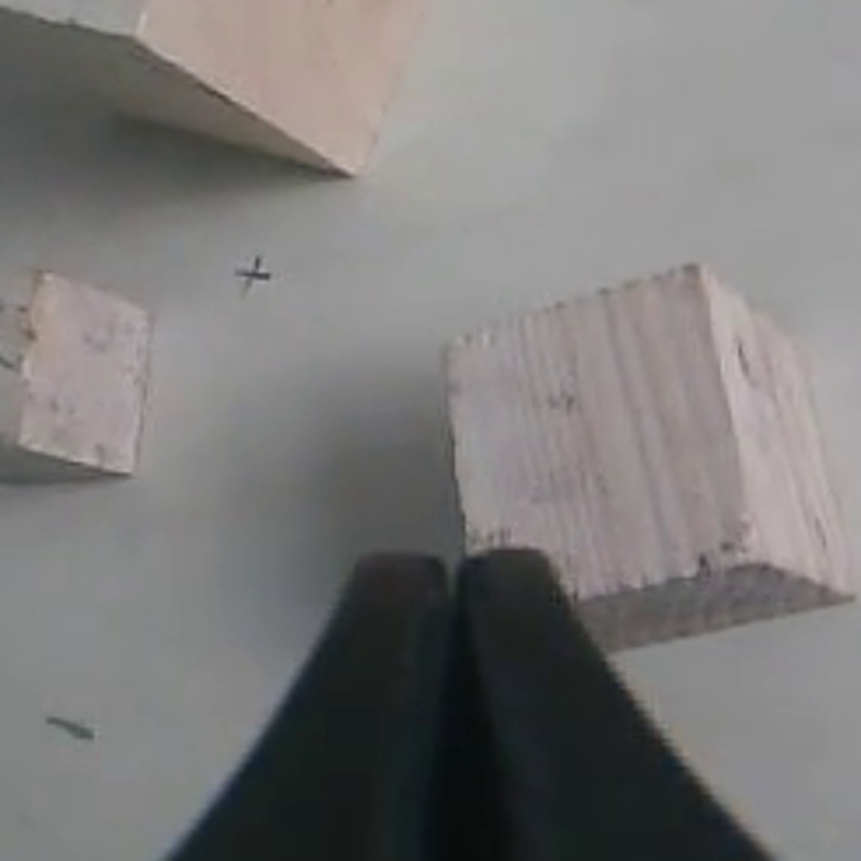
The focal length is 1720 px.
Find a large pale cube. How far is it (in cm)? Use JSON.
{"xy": [635, 435], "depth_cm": 28.0}
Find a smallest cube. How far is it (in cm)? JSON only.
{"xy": [22, 365], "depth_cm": 36.6}
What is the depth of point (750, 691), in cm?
30.7
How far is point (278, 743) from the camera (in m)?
0.091
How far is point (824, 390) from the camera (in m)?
0.318
